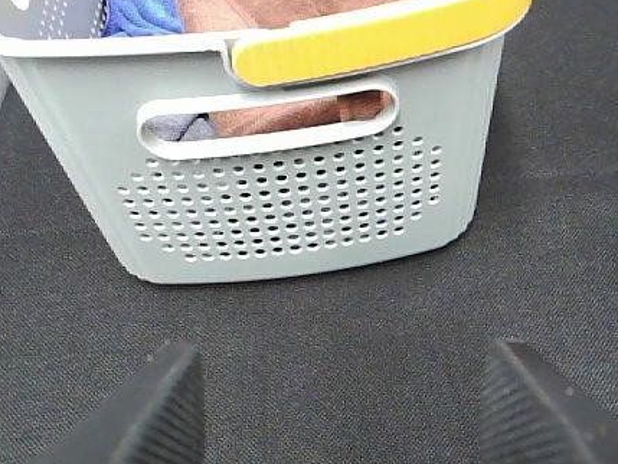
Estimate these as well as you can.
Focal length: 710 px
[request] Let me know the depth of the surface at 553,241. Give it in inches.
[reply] Maybe 17.4 inches.
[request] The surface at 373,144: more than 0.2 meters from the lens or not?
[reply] yes
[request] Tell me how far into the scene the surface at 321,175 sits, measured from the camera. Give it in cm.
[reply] I'd estimate 36.5 centimeters.
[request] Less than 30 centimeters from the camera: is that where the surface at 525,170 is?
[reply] no
